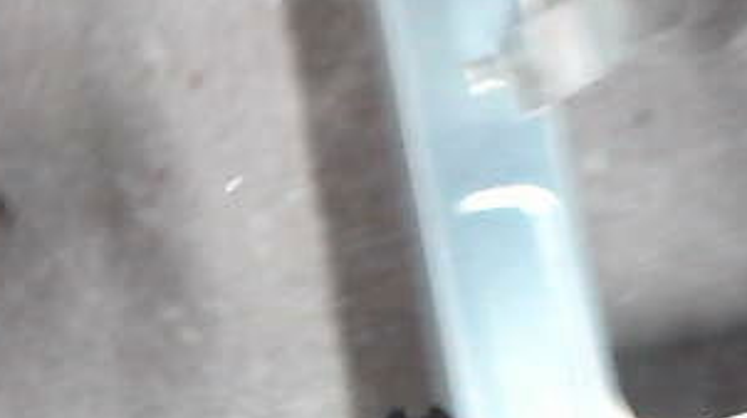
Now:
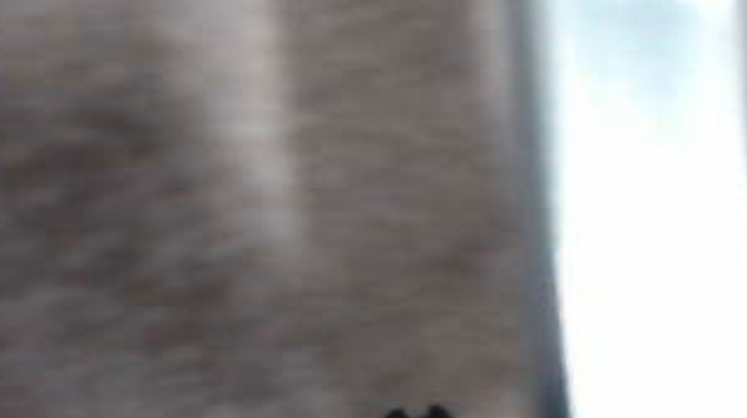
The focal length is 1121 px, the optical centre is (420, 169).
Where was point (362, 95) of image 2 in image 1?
[381, 286]
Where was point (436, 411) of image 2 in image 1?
on the gripper
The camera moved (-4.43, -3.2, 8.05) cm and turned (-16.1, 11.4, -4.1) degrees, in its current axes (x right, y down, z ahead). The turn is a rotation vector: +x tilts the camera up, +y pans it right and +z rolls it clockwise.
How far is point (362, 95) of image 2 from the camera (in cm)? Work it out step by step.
Match in image 1: (381, 286)
Lens distortion: small
With the camera's turn undone = (381, 286) rotated by (16.1, -11.4, 4.1) degrees = (153, -45)
Disparity in x = 153 - 362 = -209 px
Pixels from centre = 153 - 420 = -267 px
Depth = (focal length * move right - pixels from centre * move ahead) / disparity = (1121 * (-4.43) - (-267) * 8.05) / (-209) = (-4966.03 - (-2149.35)) / (-209) = -2816.68 / (-209) = 13.5 cm
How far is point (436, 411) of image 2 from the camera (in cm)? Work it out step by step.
Match in image 1: it moves with the camera, so can't triangulate
Estimated depth ≈ 11.9 cm
